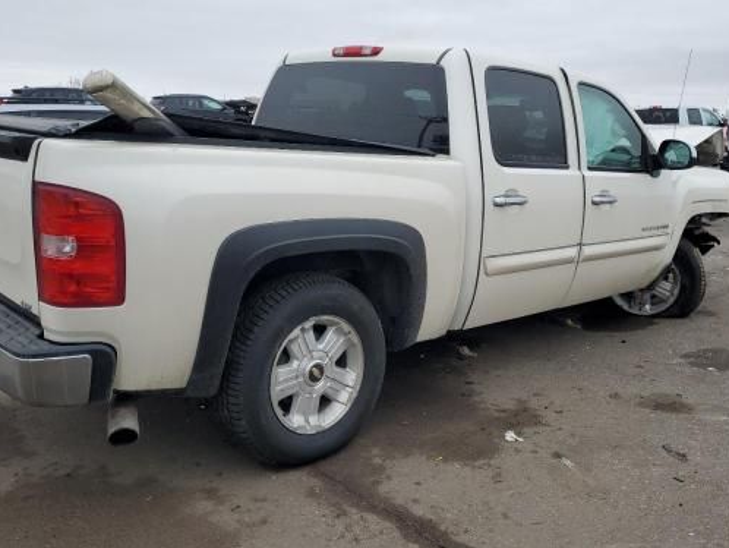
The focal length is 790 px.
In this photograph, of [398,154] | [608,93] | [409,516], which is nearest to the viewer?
[409,516]

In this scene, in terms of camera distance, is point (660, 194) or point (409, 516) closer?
point (409, 516)

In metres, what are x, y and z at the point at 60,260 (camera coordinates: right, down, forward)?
(-1.00, -0.05, 2.57)

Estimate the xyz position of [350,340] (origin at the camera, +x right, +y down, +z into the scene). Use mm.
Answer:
(-61, 290, 3444)

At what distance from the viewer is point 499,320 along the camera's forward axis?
4.31 m

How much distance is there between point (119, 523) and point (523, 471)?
1671 millimetres

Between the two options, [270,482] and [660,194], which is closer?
[270,482]

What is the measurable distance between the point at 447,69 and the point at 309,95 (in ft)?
3.08

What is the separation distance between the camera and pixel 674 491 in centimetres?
324

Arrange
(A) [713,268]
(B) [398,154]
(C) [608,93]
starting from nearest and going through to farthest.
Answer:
1. (B) [398,154]
2. (C) [608,93]
3. (A) [713,268]

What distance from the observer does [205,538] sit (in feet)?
9.43

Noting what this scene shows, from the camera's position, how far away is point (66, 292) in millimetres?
2591

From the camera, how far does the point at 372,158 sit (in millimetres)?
3398

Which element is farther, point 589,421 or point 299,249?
point 589,421

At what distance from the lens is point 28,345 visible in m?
2.64

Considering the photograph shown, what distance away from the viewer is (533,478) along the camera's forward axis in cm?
336

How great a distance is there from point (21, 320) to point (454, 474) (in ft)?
6.07

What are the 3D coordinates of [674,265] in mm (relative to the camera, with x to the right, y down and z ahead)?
(2316, -61, 5947)

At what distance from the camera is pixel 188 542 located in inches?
112

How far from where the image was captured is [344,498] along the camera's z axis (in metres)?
3.17

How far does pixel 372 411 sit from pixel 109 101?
76.7 inches

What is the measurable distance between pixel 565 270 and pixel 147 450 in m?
2.48

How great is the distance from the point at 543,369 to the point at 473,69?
188cm
